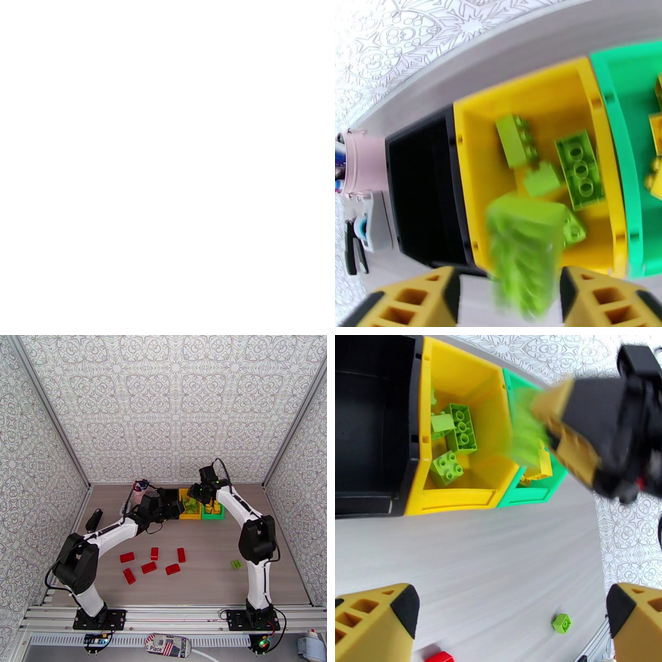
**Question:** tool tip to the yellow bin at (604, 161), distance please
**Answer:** 3.4 inches

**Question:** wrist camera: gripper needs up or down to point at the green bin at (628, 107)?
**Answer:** Up

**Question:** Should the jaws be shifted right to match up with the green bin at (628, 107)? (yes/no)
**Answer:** Yes

